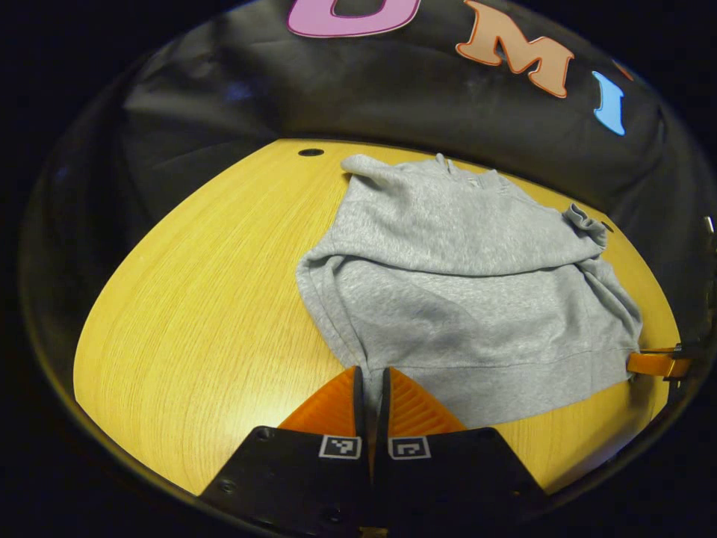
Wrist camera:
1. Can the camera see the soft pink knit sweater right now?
Nope
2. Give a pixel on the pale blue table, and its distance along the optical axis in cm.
I don't see a pale blue table.
3. which one closer to camera, pixel (229, 323) or pixel (193, 184)?
Pixel (229, 323)
4. What's the range from the camera to pixel (171, 299)?
Approx. 16.8 cm
5. distance from camera to the grey sweatshirt @ (465, 299)?
Approx. 18.0 cm
6. Give a pixel on the yellow wooden table, and its distance along the optical axis in cm.
(196, 314), 16.2 cm
7. Where in the image can you see the black cloth wall?
(383, 97)
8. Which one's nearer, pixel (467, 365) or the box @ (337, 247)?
I can't tell, because I don't see any box.
